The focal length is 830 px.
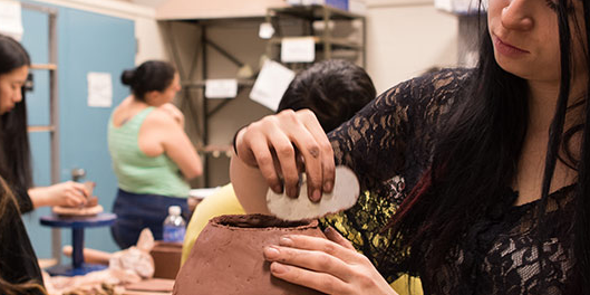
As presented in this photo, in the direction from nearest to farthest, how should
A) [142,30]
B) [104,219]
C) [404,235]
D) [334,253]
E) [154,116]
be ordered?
[334,253]
[404,235]
[104,219]
[154,116]
[142,30]

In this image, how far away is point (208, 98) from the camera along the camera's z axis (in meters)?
7.17

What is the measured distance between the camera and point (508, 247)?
1097 millimetres

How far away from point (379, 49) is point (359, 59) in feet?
0.58

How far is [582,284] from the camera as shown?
1.03 m

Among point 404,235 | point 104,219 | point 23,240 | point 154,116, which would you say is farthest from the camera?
point 154,116

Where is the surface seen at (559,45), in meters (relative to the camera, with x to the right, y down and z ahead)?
(0.32, -0.12, 1.06)

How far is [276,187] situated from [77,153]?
4765 millimetres

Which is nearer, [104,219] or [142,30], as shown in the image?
[104,219]

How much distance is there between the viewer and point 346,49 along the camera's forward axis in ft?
21.9

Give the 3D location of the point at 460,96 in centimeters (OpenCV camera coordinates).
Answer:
(25, -8, 128)

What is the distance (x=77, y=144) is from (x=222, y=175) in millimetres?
1848

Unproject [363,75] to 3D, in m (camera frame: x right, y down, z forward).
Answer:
(0.16, -0.17, 2.01)

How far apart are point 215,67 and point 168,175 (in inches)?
123

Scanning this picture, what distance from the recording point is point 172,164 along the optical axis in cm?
433

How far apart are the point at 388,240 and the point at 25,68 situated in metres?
2.29

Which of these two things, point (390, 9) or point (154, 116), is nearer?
point (154, 116)

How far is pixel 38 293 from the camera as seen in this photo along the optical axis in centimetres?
173

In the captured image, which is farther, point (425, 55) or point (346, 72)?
point (425, 55)

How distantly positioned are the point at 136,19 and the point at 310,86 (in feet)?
15.7

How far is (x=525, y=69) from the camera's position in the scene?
1097mm

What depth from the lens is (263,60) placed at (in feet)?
21.1

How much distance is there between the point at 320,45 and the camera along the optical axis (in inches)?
253
